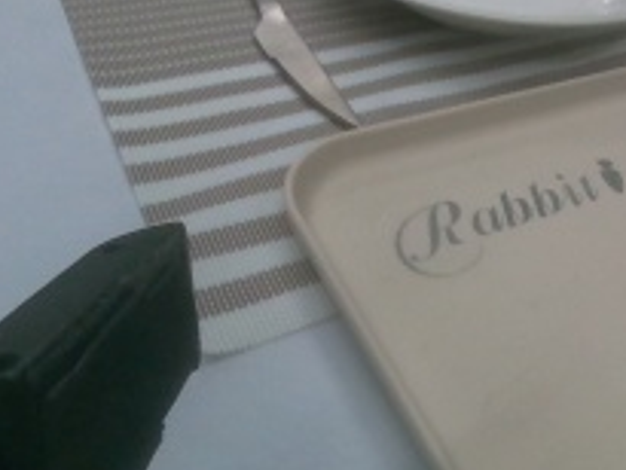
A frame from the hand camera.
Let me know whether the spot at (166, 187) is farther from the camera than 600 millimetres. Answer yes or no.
no
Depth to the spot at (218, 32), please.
33 centimetres
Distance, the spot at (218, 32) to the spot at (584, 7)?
19 centimetres
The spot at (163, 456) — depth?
17 centimetres
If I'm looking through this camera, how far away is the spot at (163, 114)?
27 centimetres
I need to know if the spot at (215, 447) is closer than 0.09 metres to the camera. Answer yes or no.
no
